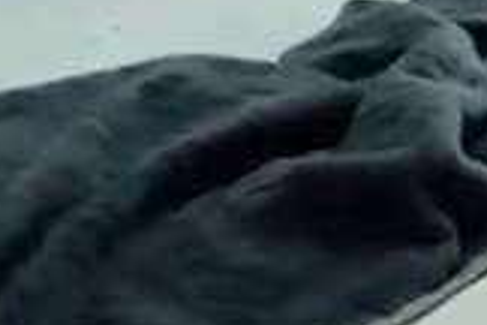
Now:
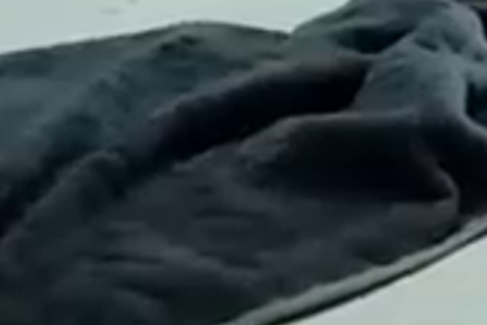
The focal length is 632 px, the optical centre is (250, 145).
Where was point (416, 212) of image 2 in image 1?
[415, 257]
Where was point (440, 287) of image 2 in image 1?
out of view
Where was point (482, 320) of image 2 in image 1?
out of view
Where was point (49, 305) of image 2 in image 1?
out of view
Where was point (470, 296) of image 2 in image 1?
out of view
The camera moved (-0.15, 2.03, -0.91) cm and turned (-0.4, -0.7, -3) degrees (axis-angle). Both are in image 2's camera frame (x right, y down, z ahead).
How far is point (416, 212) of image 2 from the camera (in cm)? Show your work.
Same point in image 1: (415, 257)
Lens distortion: too large to triangulate
Depth ≈ 27.4 cm
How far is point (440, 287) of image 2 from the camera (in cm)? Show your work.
Same point in image 1: out of view, so can't triangulate
Depth ≈ 24.7 cm
